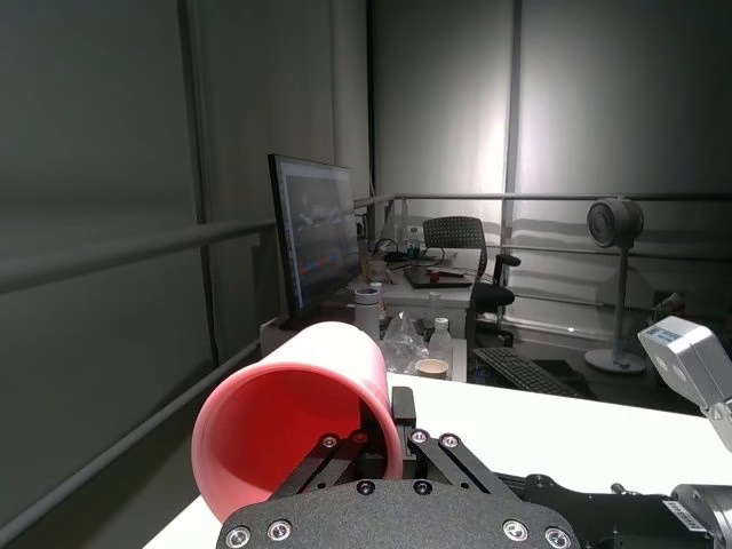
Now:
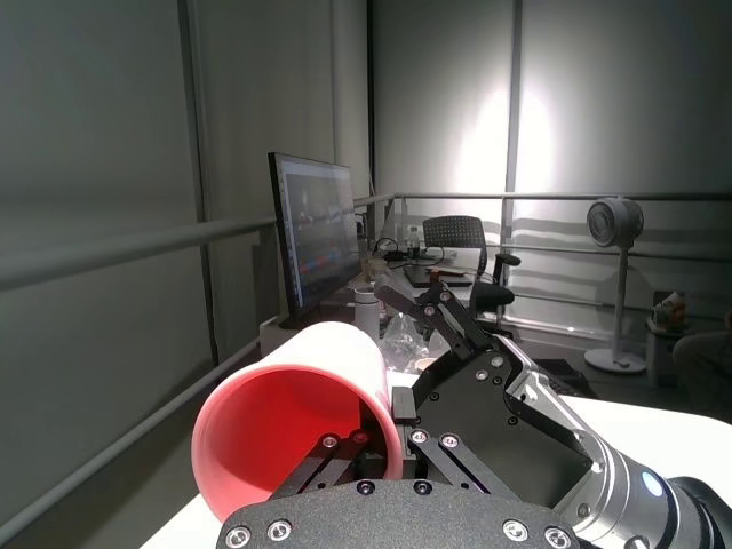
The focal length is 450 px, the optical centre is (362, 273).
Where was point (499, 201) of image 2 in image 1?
[499, 202]
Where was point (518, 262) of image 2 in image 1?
[518, 263]
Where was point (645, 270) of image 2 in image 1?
[645, 270]
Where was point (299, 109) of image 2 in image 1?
[299, 110]
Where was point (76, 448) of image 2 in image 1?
[76, 450]
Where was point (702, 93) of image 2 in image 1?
[702, 93]
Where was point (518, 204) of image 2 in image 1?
[518, 204]
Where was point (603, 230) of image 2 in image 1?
[603, 230]
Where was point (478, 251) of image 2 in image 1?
[478, 251]
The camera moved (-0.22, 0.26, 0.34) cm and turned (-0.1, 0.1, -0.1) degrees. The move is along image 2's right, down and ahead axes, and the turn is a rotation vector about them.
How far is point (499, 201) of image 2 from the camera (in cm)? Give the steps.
In image 1: (499, 202)
Lens distortion: small
Corrected for the turn = (499, 202) rotated by (0.1, -0.1, 0.1) degrees = (498, 201)
Disparity in x = 498 - 499 = -1 px, too small to triangulate
Depth by eye ~ 299.6 cm
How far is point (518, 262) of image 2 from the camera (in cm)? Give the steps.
In image 1: (518, 263)
Lens distortion: small
Corrected for the turn = (518, 263) rotated by (0.1, -0.1, 0.1) degrees = (517, 262)
Disparity in x = 517 - 518 = -1 px, too small to triangulate
Depth by eye ~ 274.0 cm
